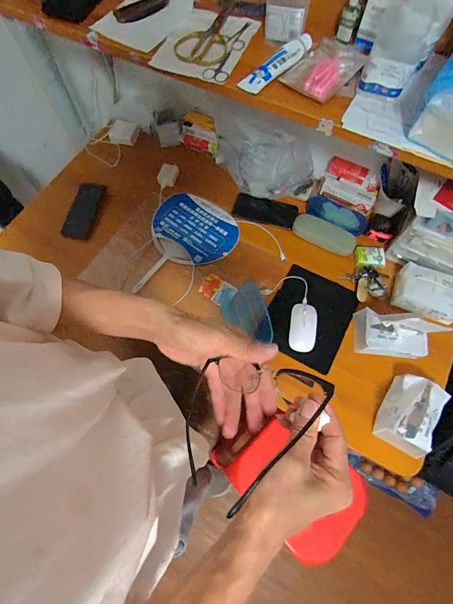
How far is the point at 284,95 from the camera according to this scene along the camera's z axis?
1.494 ft

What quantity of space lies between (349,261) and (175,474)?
584 millimetres

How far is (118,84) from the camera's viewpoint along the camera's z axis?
87.1cm

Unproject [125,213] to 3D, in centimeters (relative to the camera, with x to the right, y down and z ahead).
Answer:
(-27.1, -23.7, 83.0)

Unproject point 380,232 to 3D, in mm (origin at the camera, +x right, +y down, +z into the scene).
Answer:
(365, -164, 733)

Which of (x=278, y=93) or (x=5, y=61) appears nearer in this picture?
(x=278, y=93)

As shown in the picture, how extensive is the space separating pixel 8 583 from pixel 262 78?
23.13 inches

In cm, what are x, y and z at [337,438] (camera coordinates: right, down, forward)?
(10.5, 12.9, 29.2)

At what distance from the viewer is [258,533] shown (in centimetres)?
26.0

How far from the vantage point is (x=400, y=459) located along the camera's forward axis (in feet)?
1.939

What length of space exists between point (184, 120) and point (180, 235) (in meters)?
0.327

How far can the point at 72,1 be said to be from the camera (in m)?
0.644

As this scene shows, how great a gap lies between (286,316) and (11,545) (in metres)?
0.585

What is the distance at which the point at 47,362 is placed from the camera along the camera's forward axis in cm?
29.7

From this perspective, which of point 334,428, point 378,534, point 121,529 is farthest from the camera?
point 378,534

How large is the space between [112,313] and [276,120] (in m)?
0.564

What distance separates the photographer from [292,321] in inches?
26.87

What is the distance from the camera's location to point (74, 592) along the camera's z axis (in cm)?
19.8

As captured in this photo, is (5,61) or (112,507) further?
(5,61)

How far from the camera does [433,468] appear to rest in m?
0.820

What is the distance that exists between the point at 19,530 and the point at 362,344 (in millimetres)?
616

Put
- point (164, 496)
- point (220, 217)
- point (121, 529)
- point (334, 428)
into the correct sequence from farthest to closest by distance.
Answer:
point (220, 217) > point (164, 496) > point (334, 428) > point (121, 529)

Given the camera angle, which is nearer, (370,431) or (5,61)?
(370,431)
